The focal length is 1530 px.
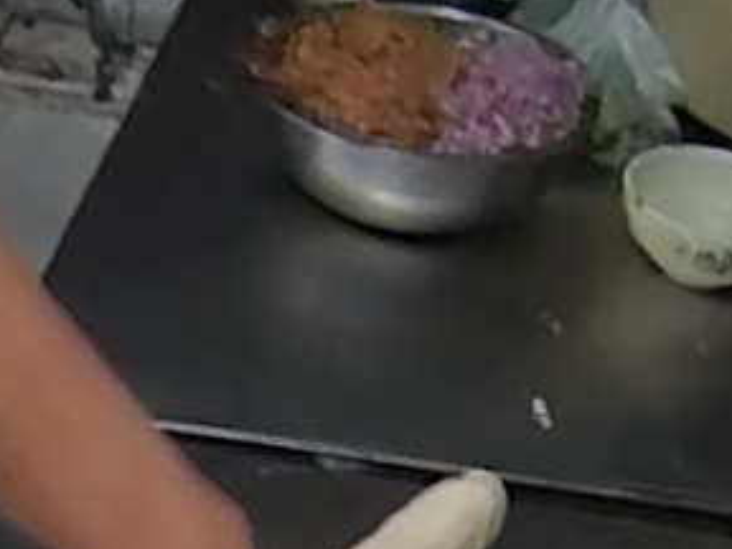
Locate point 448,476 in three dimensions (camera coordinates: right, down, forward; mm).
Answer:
(44, 107, 810)

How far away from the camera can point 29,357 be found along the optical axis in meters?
0.491

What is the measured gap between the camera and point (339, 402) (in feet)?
3.680

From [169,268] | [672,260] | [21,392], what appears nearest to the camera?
[21,392]

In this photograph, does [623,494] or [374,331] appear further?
[374,331]

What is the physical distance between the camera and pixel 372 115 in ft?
3.400

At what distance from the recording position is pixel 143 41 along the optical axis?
2.708 meters

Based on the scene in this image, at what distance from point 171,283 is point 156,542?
25.52 inches

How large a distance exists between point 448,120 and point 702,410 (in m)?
0.260

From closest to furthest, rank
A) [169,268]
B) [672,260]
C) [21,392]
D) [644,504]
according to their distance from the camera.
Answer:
1. [21,392]
2. [644,504]
3. [672,260]
4. [169,268]

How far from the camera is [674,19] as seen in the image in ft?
4.024

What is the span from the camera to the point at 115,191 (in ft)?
3.754

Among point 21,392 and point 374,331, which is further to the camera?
point 374,331

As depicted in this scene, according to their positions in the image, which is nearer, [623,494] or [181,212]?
[623,494]

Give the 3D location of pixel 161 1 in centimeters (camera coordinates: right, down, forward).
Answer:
(-35.6, -47.4, 266.6)

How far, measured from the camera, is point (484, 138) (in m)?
1.017

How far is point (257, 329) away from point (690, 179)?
1.076 ft

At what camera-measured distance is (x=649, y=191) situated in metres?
1.030

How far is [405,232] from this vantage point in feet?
3.449

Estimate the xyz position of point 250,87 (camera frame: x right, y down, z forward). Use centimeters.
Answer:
(-7.8, -12.6, 103.4)

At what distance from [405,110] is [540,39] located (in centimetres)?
14.3

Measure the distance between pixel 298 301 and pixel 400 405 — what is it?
0.347 ft

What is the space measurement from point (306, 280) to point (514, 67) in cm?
21.3
